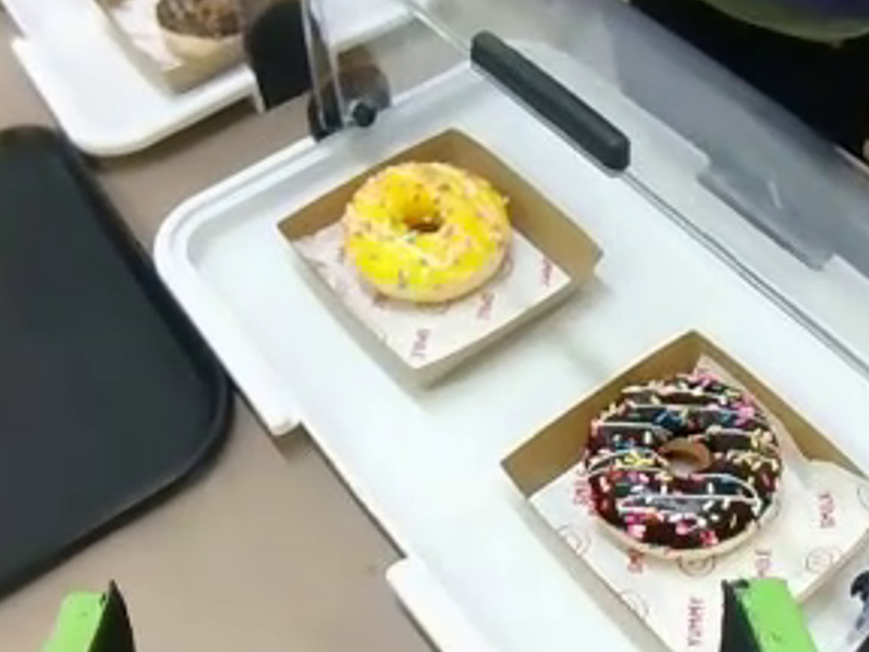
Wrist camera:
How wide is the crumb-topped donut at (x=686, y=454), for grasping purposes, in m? 0.091
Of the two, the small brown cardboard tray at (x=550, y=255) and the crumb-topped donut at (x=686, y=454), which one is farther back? small brown cardboard tray
